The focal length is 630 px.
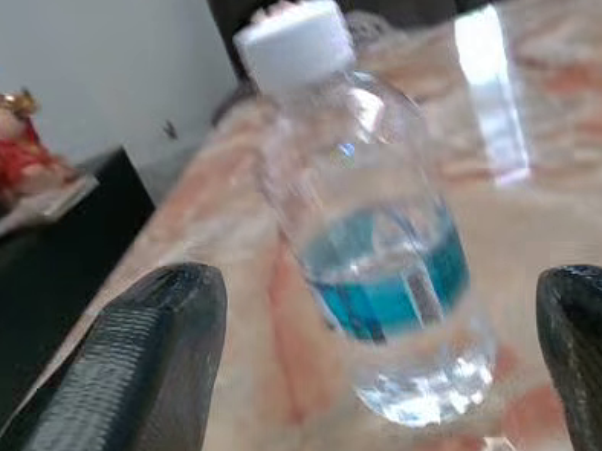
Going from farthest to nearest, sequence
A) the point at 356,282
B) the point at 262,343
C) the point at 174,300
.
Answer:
the point at 262,343, the point at 356,282, the point at 174,300

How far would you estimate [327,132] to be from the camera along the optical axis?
0.175 meters

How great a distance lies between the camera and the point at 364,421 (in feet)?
0.736

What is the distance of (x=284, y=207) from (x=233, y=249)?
0.777 feet

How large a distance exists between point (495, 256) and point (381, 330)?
0.363ft

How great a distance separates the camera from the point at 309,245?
18.8cm

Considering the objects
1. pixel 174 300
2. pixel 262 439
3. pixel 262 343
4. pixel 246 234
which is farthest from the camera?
pixel 246 234

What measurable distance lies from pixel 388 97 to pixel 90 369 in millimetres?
136

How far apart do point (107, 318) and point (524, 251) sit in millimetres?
235

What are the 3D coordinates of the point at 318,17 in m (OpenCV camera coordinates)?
(0.005, -0.056, 0.168)

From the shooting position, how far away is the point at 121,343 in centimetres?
6.9

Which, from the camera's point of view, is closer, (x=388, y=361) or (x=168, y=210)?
(x=388, y=361)

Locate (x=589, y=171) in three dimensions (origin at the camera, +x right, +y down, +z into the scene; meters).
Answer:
(0.150, -0.028, 0.313)

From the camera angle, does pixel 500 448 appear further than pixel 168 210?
No

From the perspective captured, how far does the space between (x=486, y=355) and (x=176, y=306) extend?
0.163 m

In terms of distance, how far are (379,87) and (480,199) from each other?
175 mm

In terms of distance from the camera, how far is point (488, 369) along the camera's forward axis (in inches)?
8.44

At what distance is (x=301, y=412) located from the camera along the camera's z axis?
9.58 inches

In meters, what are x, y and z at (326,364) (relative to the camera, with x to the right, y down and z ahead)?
(0.011, 0.060, 0.263)

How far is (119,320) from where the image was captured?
0.242 ft

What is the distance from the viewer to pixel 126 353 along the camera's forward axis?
67 millimetres

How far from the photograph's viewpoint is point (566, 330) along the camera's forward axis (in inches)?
3.43
